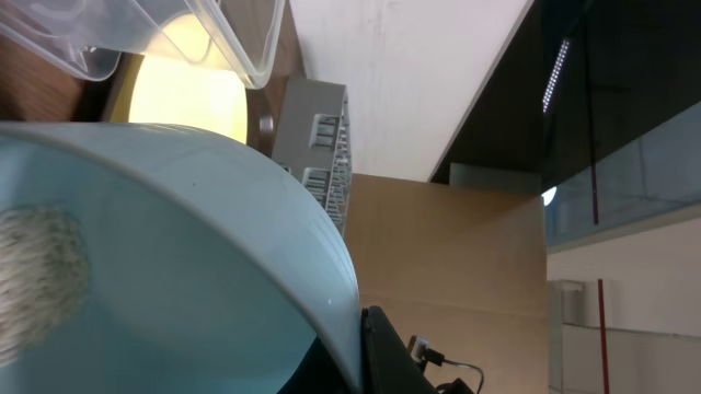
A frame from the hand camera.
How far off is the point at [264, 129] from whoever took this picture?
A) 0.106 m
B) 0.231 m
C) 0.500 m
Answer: C)
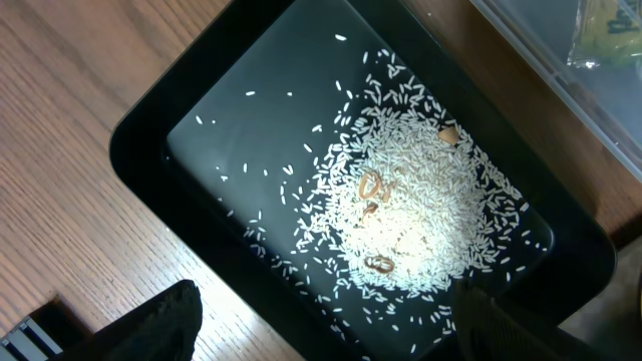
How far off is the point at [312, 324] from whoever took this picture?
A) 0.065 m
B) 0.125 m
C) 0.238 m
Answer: C)
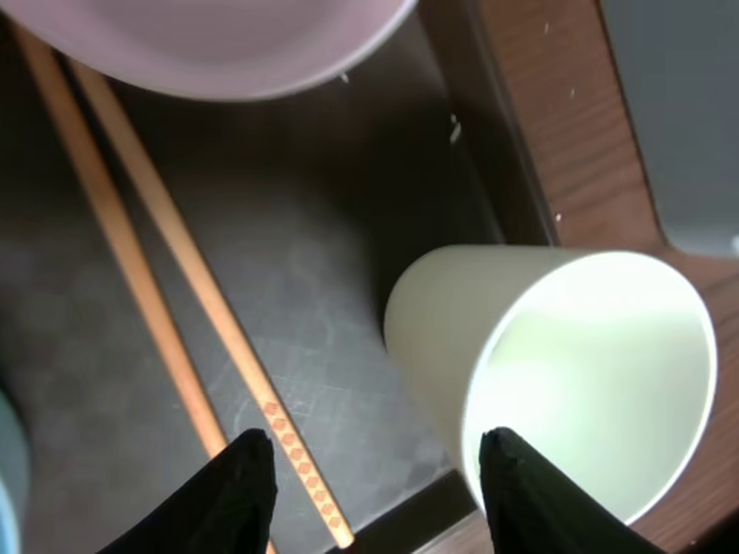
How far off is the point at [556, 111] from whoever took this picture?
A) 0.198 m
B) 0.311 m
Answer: A)
